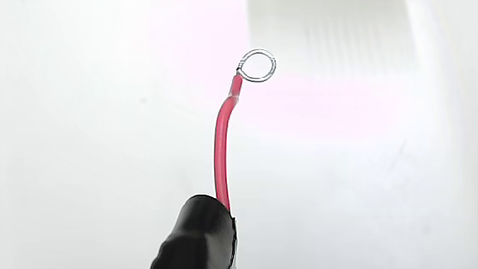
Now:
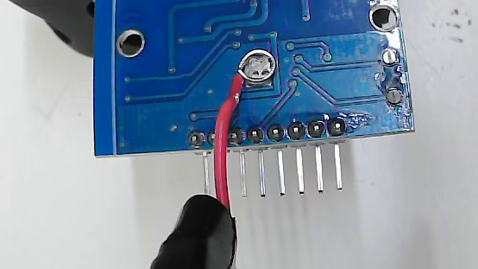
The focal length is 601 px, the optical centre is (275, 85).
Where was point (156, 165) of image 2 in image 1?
[264, 5]
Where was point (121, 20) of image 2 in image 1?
out of view
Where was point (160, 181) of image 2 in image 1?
[267, 15]
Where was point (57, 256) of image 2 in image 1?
[172, 69]
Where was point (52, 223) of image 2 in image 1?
[171, 46]
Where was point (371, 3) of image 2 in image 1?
out of view
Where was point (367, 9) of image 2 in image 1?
out of view
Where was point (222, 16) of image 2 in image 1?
out of view
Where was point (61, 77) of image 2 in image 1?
out of view
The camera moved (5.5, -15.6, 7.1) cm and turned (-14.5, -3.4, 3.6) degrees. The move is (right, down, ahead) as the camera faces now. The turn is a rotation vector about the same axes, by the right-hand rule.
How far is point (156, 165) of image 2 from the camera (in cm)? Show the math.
Match in image 1: (264, 5)
Lens distortion: small
With the camera's turn undone = (264, 5) rotated by (14.5, 3.4, -3.6) degrees = (290, -159)
Disparity in y = -159 − 165 = -324 px
Pixels from centre = -159 − 85 = -244 px
Depth = (focal length × move down − pixels from centre × move ahead) / disparity = (601 × (-15.6) − (-244) × 7.1) / (-324) = (-9375.6 − (-1732.4)) / (-324) = -7643.2 / (-324) = 23.6 cm
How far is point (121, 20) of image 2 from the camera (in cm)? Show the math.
Match in image 1: out of view, so can't triangulate
Estimated depth ≈ 16.3 cm
